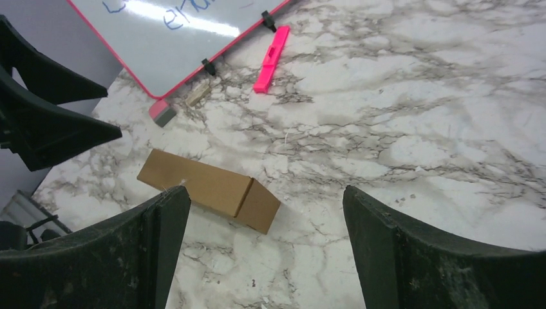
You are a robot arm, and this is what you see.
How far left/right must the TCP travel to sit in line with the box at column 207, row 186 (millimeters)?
78 mm left
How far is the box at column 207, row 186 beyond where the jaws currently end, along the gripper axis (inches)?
4.3 in
